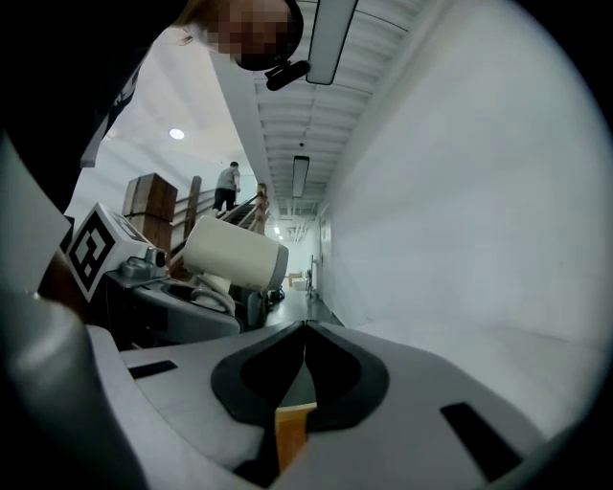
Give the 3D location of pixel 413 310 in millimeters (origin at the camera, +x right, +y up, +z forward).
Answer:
(664, -421, 745)

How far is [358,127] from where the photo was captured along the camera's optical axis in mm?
1512

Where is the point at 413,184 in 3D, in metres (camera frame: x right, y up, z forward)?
(0.689, 0.394, 0.783)

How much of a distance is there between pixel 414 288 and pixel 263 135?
251.6cm

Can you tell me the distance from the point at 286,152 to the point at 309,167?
24.98 inches

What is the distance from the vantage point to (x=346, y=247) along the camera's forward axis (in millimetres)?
2043

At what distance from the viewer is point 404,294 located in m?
0.851

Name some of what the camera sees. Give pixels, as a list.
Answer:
- person (228,178)
- dryer (234,254)

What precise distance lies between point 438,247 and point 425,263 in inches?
5.05

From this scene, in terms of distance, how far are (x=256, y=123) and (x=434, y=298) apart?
2.303 m

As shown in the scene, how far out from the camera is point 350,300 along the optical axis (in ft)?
5.909

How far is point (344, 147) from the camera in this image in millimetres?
2095

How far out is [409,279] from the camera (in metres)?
0.824

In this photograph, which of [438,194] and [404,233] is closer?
[438,194]

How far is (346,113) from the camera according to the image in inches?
55.04

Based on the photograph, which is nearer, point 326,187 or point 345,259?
point 345,259

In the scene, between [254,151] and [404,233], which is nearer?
[404,233]

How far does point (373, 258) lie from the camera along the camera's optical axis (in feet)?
4.326
